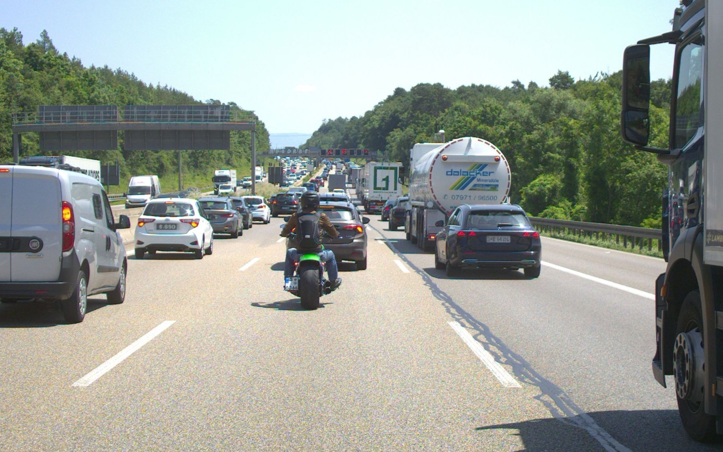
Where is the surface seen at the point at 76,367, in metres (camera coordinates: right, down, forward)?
(-2.56, 1.26, 12.44)

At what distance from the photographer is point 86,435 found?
29.0 feet

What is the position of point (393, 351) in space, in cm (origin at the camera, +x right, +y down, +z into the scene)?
(33, 126, 1394)

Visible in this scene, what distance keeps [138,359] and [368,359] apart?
2.19 metres

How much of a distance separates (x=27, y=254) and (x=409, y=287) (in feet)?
31.6

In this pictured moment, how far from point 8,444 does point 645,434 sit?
4.10 metres

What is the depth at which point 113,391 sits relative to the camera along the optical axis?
10.8 meters

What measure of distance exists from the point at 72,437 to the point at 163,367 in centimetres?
353

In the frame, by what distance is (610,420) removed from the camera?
968cm

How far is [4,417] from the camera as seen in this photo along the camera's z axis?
378 inches

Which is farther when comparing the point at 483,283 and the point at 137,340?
the point at 483,283

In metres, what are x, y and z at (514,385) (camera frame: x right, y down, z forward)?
(1.27, 1.31, 11.51)

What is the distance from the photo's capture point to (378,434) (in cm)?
899

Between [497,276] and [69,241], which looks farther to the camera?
[497,276]

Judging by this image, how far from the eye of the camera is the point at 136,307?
62.3 feet

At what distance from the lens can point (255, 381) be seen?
1147cm

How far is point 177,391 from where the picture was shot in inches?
430

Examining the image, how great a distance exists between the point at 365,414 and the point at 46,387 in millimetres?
2850

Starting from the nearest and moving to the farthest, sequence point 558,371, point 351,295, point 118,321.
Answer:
point 558,371
point 118,321
point 351,295

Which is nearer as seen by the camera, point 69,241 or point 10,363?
point 10,363

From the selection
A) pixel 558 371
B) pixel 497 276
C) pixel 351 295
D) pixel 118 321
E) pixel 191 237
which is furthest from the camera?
pixel 191 237

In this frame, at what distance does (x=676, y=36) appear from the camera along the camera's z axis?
906 cm

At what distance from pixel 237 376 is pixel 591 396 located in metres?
3.03
